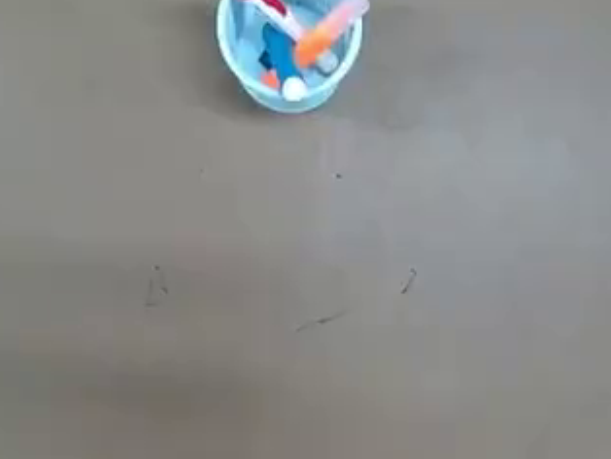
Query: Point (160, 211) closer than 0.9 metres to the lens?
Result: yep
Query: What's the spatial distance between point (160, 211) and point (86, 364) (meters)? Digits only.
Result: 0.134
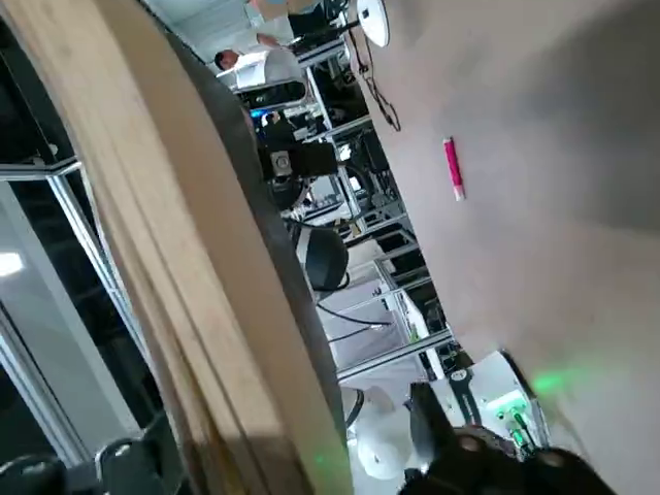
Query: Point (23, 388) closer than 0.5 metres to the lens?
Result: nope
Query: What's the spatial distance between point (602, 163) and point (386, 130) (meters)? Digits only.
Result: 0.932
